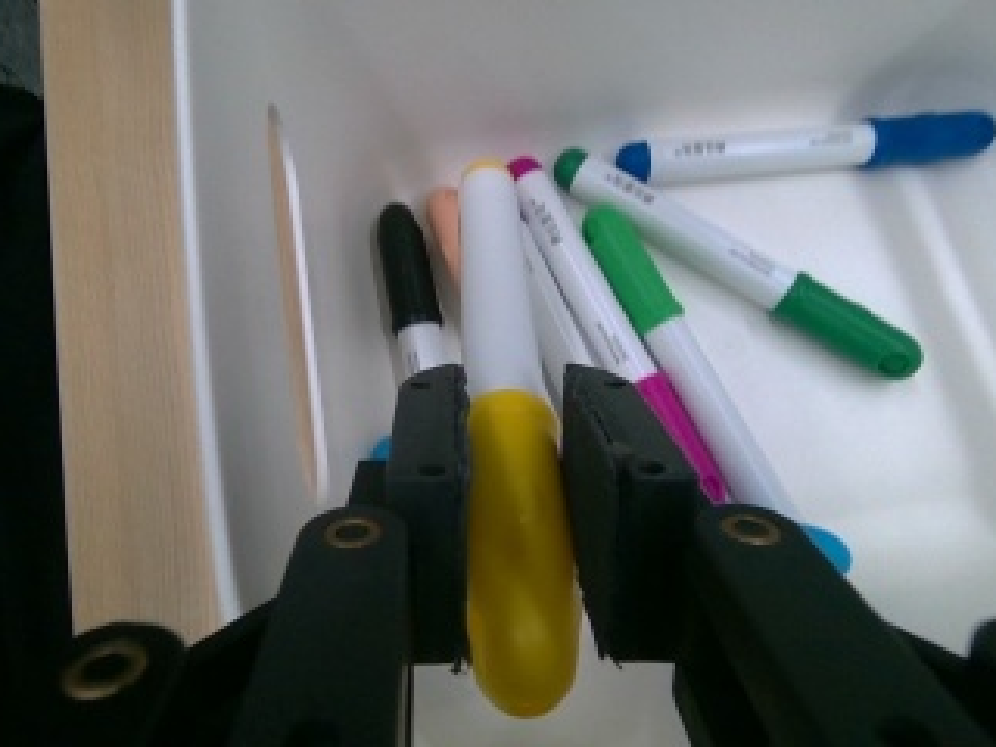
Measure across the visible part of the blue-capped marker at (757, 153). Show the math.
Actual size ≈ 12.8 cm
Edges: (621, 166), (993, 132)
Size in pixels = √((993 − 621)² + (166 − 132)²) = 374 px
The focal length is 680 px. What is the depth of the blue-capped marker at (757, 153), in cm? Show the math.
Distance from the camera = focal length × actual size / size in pixels = 680 × 12.8 / 374 = 23.3 cm
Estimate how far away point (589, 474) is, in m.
0.083
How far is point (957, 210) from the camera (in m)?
0.241
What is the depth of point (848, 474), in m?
0.223
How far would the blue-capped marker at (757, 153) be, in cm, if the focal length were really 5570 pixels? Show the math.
Distance from the camera = focal length × actual size / size in pixels = 5570 × 12.8 / 374 = 190.6 cm
